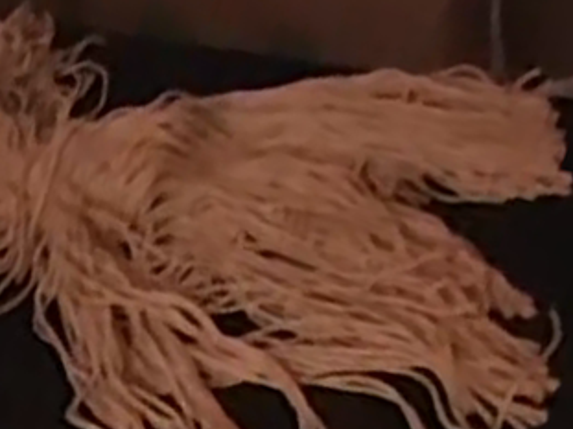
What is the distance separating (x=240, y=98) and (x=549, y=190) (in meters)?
0.141

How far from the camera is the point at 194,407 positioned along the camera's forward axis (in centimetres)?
49.1

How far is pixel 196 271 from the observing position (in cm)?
54.9

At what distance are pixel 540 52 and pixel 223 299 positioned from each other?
0.787 m

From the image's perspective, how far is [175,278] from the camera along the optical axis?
21.50 inches

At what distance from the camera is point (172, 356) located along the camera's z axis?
1.665ft

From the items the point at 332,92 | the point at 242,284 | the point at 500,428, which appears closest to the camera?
the point at 500,428

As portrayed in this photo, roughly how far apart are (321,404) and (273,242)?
87mm

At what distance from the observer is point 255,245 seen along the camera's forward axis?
0.564 metres

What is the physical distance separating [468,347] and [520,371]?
0.87 inches

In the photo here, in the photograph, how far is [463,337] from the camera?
20.02 inches

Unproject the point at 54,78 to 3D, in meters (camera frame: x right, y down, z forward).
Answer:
(-0.114, -0.067, 0.664)

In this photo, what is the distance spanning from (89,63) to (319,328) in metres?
0.223

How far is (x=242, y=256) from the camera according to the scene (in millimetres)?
555

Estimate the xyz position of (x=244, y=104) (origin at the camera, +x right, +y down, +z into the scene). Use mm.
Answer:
(-19, -49, 605)

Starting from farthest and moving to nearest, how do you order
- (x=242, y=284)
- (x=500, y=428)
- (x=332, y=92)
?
(x=332, y=92) > (x=242, y=284) > (x=500, y=428)

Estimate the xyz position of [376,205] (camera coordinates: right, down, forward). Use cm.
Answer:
(3.7, -0.4, 56.0)

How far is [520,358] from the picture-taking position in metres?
0.500

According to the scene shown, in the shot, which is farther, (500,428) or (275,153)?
(275,153)

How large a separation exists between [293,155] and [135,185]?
73 millimetres

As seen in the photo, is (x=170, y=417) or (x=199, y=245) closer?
(x=170, y=417)

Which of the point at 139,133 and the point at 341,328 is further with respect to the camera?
the point at 139,133

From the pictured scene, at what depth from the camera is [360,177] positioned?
0.585 m
